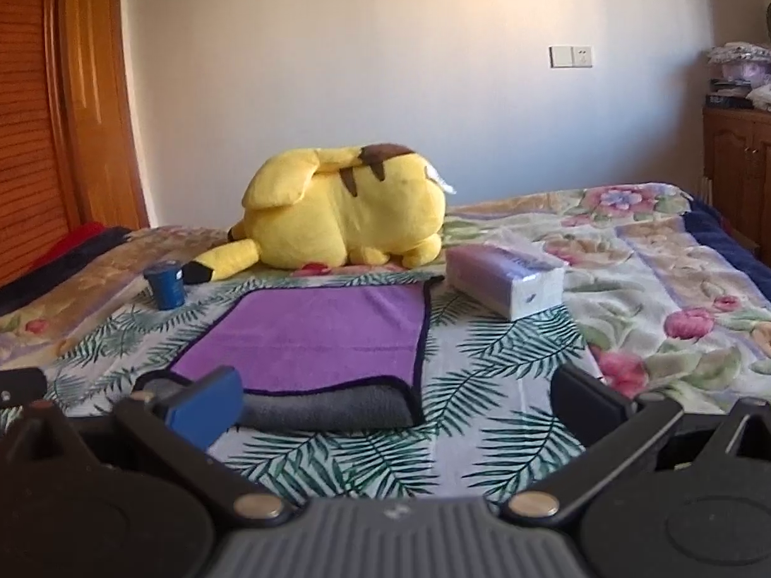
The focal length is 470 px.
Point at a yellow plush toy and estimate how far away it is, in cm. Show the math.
Location: (359, 206)
Endpoints: (312, 149), (320, 263)
Size in the image = sqrt((320 - 312)^2 + (263 - 149)^2) = 114 px
Physical size ≈ 21.7 cm
Distance = focal length * physical size / size in the image = 470 * 21.7 / 114 = 89.5 cm
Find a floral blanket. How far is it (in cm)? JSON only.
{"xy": [665, 313], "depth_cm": 55.4}
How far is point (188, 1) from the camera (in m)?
1.689
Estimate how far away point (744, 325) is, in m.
0.472
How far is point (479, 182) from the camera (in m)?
1.826
